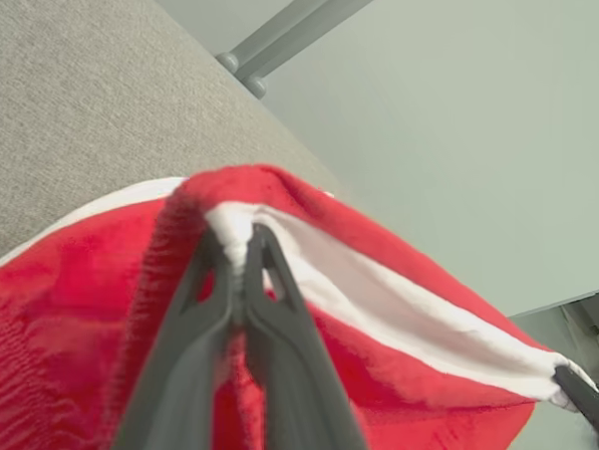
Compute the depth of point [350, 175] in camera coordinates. About 87.4 centimetres from the camera.
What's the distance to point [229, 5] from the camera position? I'd say 61.6 centimetres.
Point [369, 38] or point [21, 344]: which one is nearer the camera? Point [21, 344], it seems.
